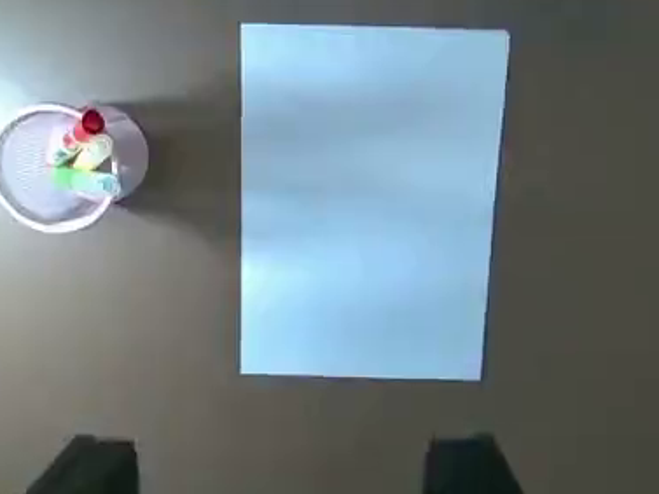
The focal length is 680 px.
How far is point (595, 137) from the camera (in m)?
0.55
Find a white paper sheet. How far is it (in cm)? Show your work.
Pixel: (371, 203)
Opposite edges: (364, 377), (375, 26)
Apparent size = sqrt((375 - 364)^2 + (377 - 26)^2) = 351 px
Physical size: about 29.8 cm
Depth = focal length * physical size / apparent size = 680 * 29.8 / 351 = 57.7 cm
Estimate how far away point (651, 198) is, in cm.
56.6
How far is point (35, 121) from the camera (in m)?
0.47
